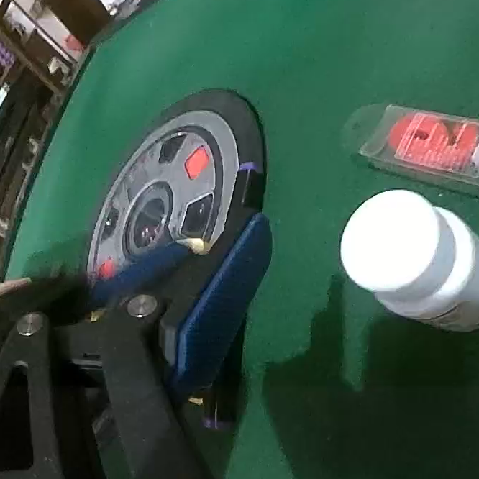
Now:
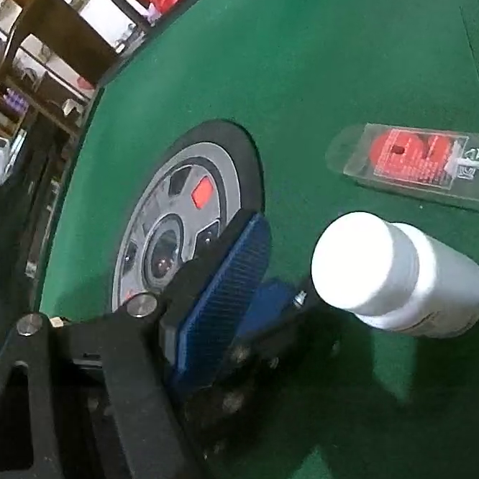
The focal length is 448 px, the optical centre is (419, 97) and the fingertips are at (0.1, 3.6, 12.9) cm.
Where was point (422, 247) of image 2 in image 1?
[460, 235]
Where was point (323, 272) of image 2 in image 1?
[355, 255]
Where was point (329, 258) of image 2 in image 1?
[362, 240]
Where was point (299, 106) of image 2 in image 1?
[310, 83]
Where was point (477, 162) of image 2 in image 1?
out of view
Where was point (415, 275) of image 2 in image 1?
[451, 263]
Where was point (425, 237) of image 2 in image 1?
[463, 225]
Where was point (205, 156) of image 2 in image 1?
[202, 125]
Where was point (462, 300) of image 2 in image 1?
out of view
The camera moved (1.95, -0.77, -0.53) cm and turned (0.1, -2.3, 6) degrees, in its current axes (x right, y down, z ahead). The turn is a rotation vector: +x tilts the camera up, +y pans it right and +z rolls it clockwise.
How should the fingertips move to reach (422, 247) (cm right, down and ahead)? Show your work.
Same point in image 1: (460, 235)
Lens distortion: small
Corrected for the turn = (460, 235) rotated by (-0.1, 2.3, -6) degrees = (493, 231)
Disparity in x = 493 - 422 = 71 px
Pixels from centre = 493 - 419 = 74 px
Depth = (focal length × move right - pixels from centre × move ahead) / disparity = (448 × 1.95 - 74 × (-0.53)) / 71 = (873.6 - (-39.22)) / 71 = 912.82 / 71 = 12.9 cm
Right of the camera ≈ 0.1 cm
Down from the camera ≈ 4.5 cm
From the fingertips = (right, down, depth) - fingertips = (0.1, 4.5, 12.9) - (0.1, 3.6, 12.9) = (0.0, 0.9, 0.0) cm
Between the fingers? yes
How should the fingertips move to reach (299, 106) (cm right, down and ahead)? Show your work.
Same point in image 1: (310, 83)
Lens distortion: small
Corrected for the turn = (310, 83) rotated by (-0.1, 2.3, -6) degrees = (328, 94)
Disparity in x = 328 - 299 = 29 px
Pixels from centre = 328 - 419 = -91 px
Depth = (focal length × move right - pixels from centre × move ahead) / disparity = (448 × 1.95 - (-91) × (-0.53)) / 29 = (873.6 - 48.23) / 29 = 825.37 / 29 = 28.5 cm
Right of the camera ≈ -7.8 cm
Down from the camera ≈ 0.5 cm
From the fingertips = (right, down, depth) - fingertips = (-7.8, 0.5, 28.5) - (0.1, 3.6, 12.9) = (-7.9, -3.1, 15.6) cm
Between the fingers? no
